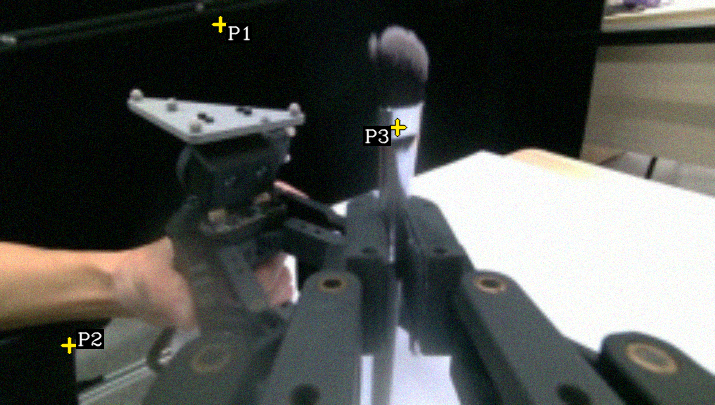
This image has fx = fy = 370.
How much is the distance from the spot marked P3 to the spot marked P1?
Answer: Approximately 110.5 cm
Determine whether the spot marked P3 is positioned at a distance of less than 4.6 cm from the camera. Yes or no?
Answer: No
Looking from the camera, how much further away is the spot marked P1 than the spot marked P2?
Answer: Approximately 66.8 cm
